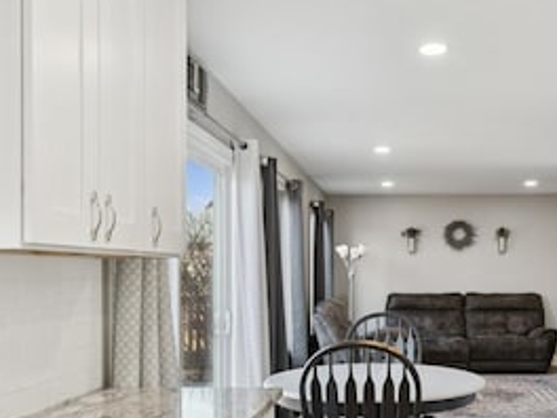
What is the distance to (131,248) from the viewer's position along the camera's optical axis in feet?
6.73

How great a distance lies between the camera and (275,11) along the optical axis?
3.21 m

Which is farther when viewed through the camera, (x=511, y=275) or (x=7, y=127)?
(x=511, y=275)

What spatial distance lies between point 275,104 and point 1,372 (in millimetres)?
3239

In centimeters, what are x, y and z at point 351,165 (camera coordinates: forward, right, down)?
(756, 79, -45)

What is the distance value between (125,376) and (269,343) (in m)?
2.35

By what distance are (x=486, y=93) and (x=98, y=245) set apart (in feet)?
11.1

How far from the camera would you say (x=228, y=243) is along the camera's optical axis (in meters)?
4.92

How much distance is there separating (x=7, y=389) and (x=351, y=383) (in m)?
1.34

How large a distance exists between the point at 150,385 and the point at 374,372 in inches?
58.8

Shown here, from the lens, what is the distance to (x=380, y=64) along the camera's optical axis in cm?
393

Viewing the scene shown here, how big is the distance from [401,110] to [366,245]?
5.42 m

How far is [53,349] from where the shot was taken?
229 cm

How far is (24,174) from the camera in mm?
1530

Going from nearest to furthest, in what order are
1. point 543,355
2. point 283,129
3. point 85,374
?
point 85,374, point 283,129, point 543,355

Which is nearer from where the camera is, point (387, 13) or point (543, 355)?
point (387, 13)

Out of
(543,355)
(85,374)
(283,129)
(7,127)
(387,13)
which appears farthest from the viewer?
(543,355)

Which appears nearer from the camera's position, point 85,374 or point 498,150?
point 85,374

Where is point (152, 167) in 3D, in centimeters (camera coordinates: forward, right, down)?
(226, -39, -12)

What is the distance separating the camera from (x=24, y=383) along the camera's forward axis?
209 centimetres

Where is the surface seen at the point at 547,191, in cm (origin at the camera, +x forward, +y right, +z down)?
(968, 376, -24)

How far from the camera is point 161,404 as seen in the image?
2.31 metres

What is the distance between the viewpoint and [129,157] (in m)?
2.07
